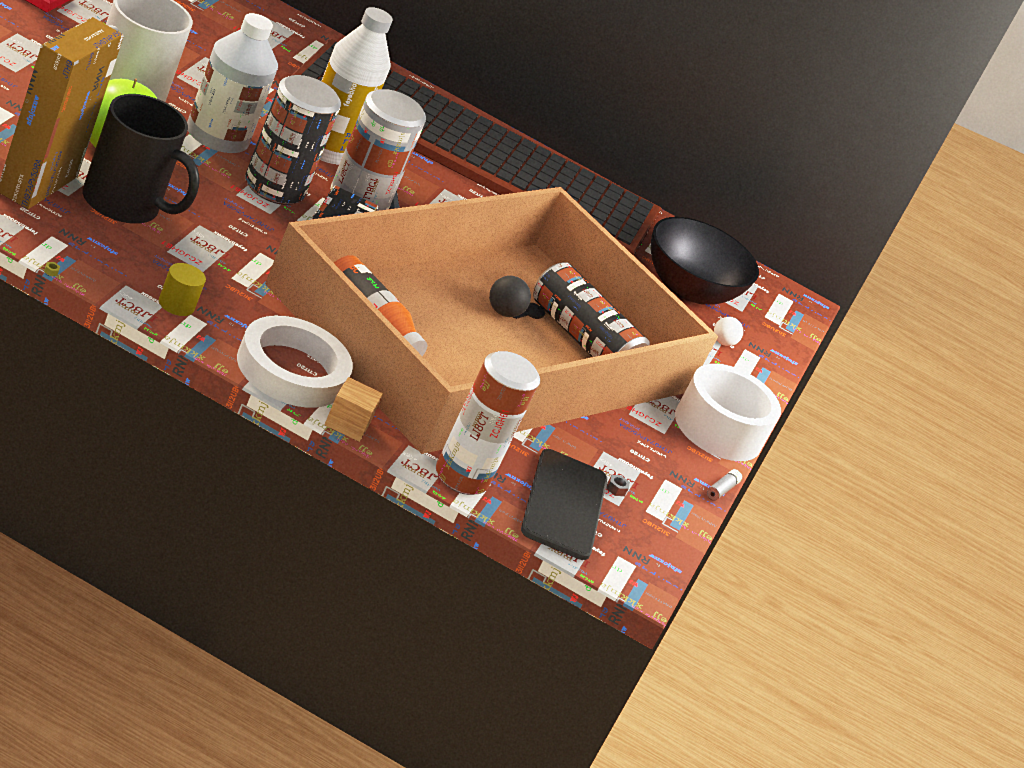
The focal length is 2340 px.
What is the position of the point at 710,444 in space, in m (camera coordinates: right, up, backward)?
(0.199, -0.061, -2.350)

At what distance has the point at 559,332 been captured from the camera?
7.949 ft

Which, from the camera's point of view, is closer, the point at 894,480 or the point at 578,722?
the point at 578,722

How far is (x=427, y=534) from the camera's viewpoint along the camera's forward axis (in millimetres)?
3052

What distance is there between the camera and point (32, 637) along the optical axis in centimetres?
316.3

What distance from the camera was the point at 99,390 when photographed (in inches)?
123.38

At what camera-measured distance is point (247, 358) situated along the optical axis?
215.3cm

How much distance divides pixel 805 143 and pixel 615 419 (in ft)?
1.59

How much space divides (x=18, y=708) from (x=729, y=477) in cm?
118.3

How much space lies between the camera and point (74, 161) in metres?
2.29

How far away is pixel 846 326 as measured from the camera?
4.73m

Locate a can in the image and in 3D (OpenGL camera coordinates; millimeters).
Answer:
(380,147), at (-136, 244, -2413)

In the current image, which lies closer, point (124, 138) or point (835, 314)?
point (124, 138)

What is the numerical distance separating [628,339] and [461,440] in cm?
31.4

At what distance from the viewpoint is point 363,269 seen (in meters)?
2.29

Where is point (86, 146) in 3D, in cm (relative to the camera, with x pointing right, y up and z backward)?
(-41.7, 23.3, -229.3)

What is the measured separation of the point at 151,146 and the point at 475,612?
1038mm

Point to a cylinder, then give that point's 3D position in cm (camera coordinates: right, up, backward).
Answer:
[182, 289], at (-30.7, 8.8, -217.9)

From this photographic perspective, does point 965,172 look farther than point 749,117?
Yes
